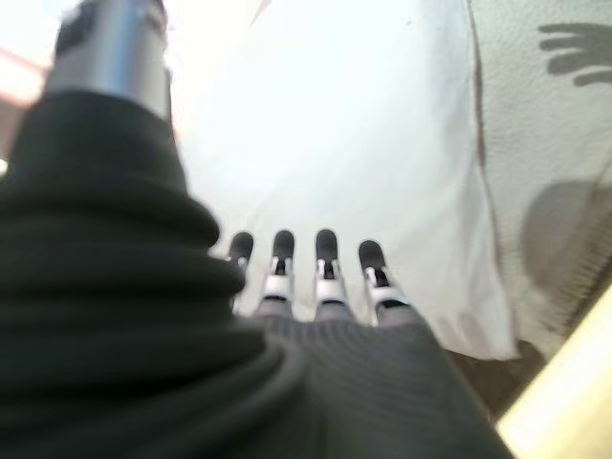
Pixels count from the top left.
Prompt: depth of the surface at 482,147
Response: 0.372 metres or so.

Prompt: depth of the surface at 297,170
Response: 0.490 metres or so.

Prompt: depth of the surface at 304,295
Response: 0.459 metres or so.

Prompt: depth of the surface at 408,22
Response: 0.394 metres or so.

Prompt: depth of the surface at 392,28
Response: 0.408 metres or so.

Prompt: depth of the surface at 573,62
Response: 0.326 metres or so.

